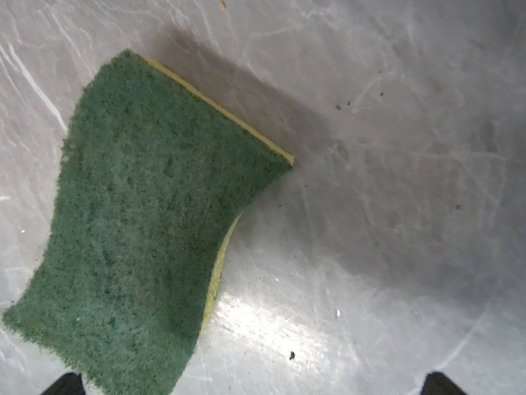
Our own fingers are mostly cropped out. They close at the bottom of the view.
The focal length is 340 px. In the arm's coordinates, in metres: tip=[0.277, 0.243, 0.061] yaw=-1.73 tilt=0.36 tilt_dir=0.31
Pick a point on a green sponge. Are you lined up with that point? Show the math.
Green sponge: pixel (166, 166)
Spot straight below the gripper: (273, 308)
Gap right in the picture ≈ -0.034 m
Gap up in the picture ≈ 0.057 m
Picture right, in the arm's axes = (cos(yaw), sin(yaw)) = (cos(-1.73), sin(-1.73)) = (-0.159, -0.987)
Picture up, in the arm's axes = (-sin(yaw), cos(yaw)) = (0.987, -0.159)
Move = gap right × picture right + gap up × picture up = -0.034 × (-0.159, -0.987) + 0.057 × (0.987, -0.159) = (0.062, 0.024) m
New position = tip + move = (0.277, 0.243) + (0.062, 0.024) = (0.339, 0.267) m
Length of the move = √(0.062² + 0.024²) = 0.066 m
Lined up (within 0.02 m)? 0.066 ≥ 0.02, so no
